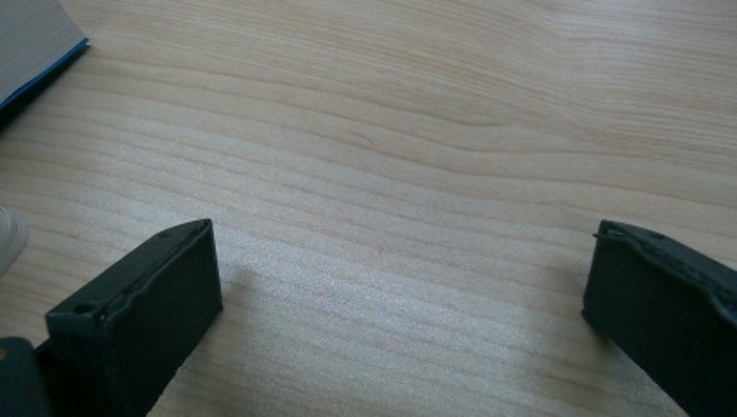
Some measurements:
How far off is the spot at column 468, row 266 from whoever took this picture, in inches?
3.9 in.
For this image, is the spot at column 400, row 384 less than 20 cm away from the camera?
Yes.
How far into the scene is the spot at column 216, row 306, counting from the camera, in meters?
0.090 m.
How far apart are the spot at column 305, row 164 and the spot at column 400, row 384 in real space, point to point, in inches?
2.6 in.
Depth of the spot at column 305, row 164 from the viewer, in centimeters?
11.4 cm.
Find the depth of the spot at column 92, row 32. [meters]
0.141 m.
